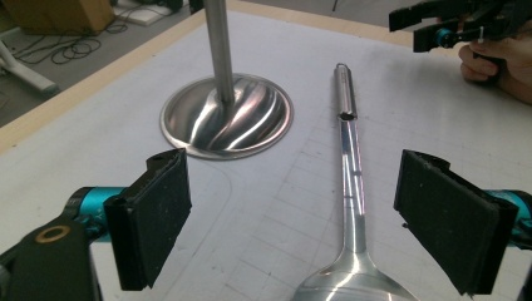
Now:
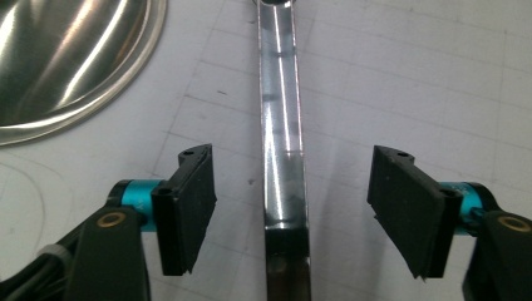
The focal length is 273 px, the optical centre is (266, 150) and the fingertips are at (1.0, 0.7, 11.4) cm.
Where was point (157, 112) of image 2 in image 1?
[287, 156]
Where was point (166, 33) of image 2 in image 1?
[291, 126]
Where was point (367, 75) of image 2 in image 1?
[391, 156]
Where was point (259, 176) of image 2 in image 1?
[337, 190]
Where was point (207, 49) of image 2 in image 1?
[311, 135]
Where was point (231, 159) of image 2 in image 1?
[323, 181]
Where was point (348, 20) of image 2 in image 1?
[381, 132]
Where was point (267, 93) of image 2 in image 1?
[345, 148]
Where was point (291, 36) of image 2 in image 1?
[354, 134]
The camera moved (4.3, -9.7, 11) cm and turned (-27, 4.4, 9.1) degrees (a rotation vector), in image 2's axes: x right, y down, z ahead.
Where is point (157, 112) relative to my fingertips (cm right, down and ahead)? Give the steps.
Same point in image 1: (287, 156)
Lens distortion: small
Corrected for the turn = (287, 156) rotated by (27, -4.4, -9.1) degrees = (256, 17)
Shift in x = 256 − 157 = 99 px
Pixels from centre = 256 − 266 = -10 px
Depth = (focal length × move right − pixels from centre × move ahead) / shift = (273 × 4.3 − (-10) × 11) / 99 = (1173.9 − (-110)) / 99 = 1283.9 / 99 = 13.0 cm
Right of the camera = (x − centre x) × depth / focal length = (157 − 266) × 13.0 / 273 = -5.2 cm
Down from the camera = (y − centre y) × depth / focal length = (112 − 150) × 13.0 / 273 = -1.8 cm
From the fingertips = (right, down, depth) − fingertips = (-5.2, -1.8, 13.0) − (1.0, 0.7, 11.4) = (-6.2, -2.5, 1.6) cm
Is that point where the fingertips would close? no
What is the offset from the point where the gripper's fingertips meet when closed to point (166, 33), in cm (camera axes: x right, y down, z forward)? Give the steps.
Same point in image 1: (291, 126)
Lens distortion: small
Corrected for the turn = (291, 126) rotated by (27, -4.4, -9.1) degrees = (256, -23)
Shift in x = 256 − 166 = 90 px
Pixels from centre = 256 − 266 = -10 px
Depth = (focal length × move right − pixels from centre × move ahead) / shift = (273 × 4.3 − (-10) × 11) / 90 = (1173.9 − (-110)) / 90 = 1283.9 / 90 = 14.3 cm
Right of the camera = (x − centre x) × depth / focal length = (166 − 266) × 14.3 / 273 = -5.2 cm
Down from the camera = (y − centre y) × depth / focal length = (33 − 150) × 14.3 / 273 = -6.1 cm
From the fingertips = (right, down, depth) − fingertips = (-5.2, -6.1, 14.3) − (1.0, 0.7, 11.4) = (-6.2, -6.8, 2.9) cm
Is that point where the fingertips would close? no
